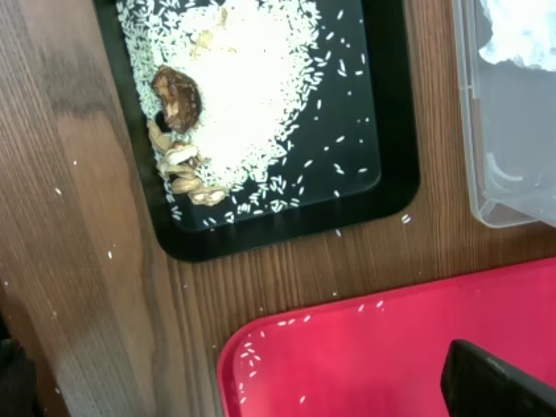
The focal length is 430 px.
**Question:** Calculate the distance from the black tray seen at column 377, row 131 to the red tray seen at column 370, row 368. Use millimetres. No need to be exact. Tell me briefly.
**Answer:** Best guess: 211 millimeters.

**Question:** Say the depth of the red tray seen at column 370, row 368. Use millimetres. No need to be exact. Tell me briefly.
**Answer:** 394 millimeters from the camera.

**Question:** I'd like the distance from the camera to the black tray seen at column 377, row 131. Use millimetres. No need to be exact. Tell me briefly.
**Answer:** Estimated at 341 millimeters.

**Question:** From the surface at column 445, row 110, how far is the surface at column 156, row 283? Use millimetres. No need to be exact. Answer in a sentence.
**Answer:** I'd say 268 millimeters.

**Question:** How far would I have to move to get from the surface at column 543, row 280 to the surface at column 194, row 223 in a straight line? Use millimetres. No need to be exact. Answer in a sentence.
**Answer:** I'd say 321 millimeters.

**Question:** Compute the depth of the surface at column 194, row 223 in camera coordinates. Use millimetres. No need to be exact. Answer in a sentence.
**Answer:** The surface at column 194, row 223 sits about 327 millimeters away.

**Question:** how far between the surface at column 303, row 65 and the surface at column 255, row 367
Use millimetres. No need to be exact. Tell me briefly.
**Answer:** Around 250 millimeters, point to point.

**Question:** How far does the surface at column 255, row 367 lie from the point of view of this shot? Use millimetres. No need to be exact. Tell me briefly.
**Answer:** Approximately 368 millimeters.

